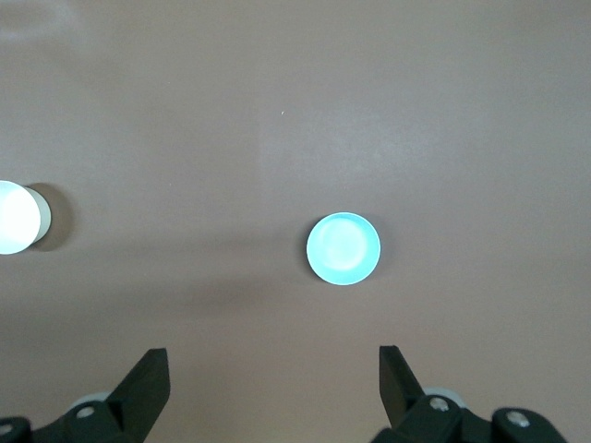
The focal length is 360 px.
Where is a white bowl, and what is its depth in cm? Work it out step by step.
Location: (14, 216)
Edges: (25, 186), (25, 249)
Apparent size = 249 - 186 = 63 px
Actual size ≈ 10.2 cm
Depth = focal length · actual size / apparent size = 360 · 10.2 / 63 = 58.3 cm
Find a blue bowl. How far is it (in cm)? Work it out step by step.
Location: (343, 248)
Edges: (306, 248), (380, 248)
Apparent size = 380 - 306 = 74 px
Actual size ≈ 12.4 cm
Depth = focal length · actual size / apparent size = 360 · 12.4 / 74 = 60.3 cm
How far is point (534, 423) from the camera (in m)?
0.09
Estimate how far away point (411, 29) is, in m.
0.58
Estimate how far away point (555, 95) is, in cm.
59.2
